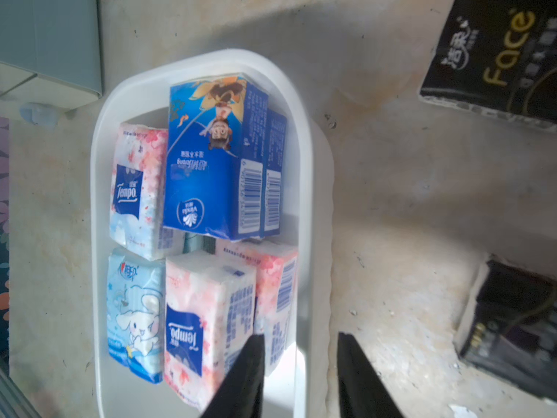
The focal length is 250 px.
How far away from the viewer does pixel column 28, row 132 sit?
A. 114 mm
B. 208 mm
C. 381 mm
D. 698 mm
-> C.
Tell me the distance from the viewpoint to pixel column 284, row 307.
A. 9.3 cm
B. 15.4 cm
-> B.
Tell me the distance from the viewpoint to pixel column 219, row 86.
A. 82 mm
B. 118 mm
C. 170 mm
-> B.
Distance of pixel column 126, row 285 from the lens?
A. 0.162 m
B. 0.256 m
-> A.
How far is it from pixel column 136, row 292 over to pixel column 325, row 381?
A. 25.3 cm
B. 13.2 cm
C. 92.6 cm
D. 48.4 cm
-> B.
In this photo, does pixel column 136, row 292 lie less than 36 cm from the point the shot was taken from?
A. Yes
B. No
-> A.
